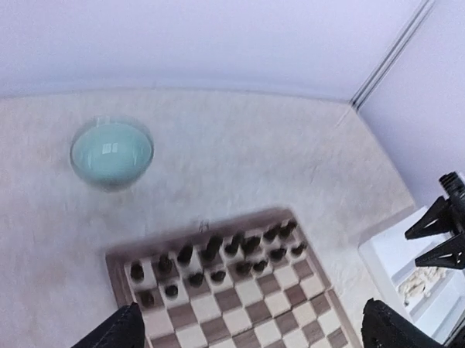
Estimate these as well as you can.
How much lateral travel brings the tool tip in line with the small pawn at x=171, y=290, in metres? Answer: Close to 0.092 metres left.
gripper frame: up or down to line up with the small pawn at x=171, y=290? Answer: To aim directly at the small pawn at x=171, y=290, the end effector must shift, in its own frame, down.
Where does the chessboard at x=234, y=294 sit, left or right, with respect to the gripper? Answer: Left!
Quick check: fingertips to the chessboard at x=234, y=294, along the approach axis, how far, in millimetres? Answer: Something like 171 millimetres.
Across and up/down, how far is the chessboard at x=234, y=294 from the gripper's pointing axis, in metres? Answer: Move the gripper 0.018 metres left and 0.179 metres down.
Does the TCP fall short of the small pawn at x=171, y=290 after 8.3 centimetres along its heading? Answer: yep
